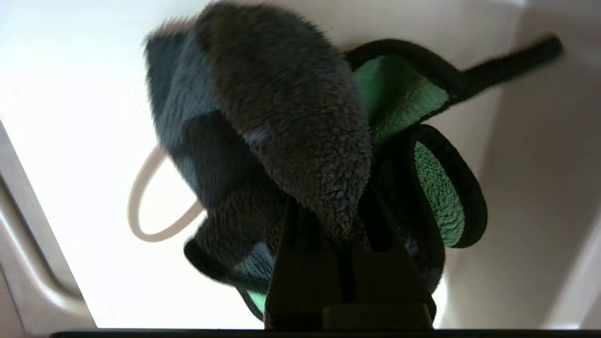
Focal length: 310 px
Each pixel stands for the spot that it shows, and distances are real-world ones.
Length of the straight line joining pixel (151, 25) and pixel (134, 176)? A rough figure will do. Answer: I get 70 mm.
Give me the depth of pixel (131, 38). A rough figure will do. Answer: 124 mm, roughly.
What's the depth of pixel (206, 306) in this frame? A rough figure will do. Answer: Maybe 193 mm.
